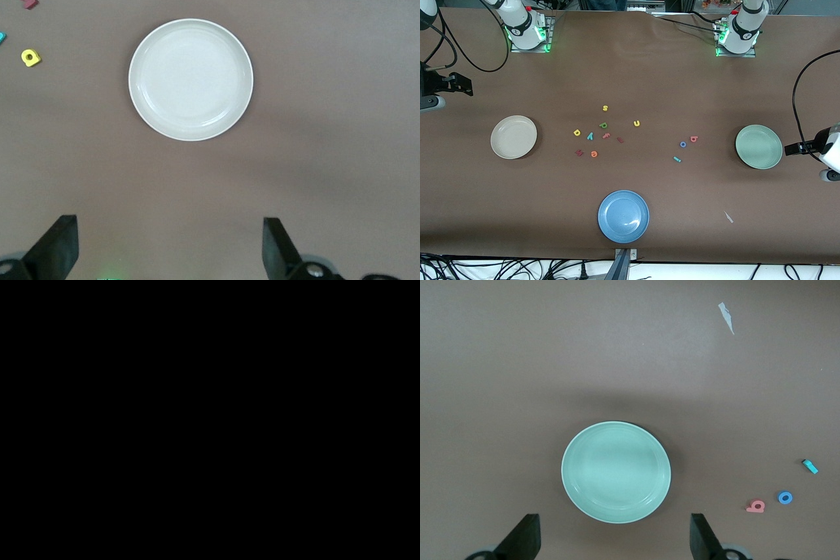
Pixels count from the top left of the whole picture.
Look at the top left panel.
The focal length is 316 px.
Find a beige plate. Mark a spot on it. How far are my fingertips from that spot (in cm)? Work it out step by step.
Where the fingertips would meet: at (173, 224), depth ≈ 16.4 cm
Beige plate: at (190, 79), depth ≈ 51.9 cm
Forward = object depth − fingertip depth = 51.9 − 16.4 = 35.5 cm
Right of the fingertips ≈ 0.5 cm
Down from the fingertips ≈ -10.9 cm
Distance = √(forward² + right² + down²) = √(35.5² + 0.5² + (-10.9)²) = 37.1 cm
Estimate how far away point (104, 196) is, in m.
0.588
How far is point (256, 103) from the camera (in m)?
0.532
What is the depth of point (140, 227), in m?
0.604
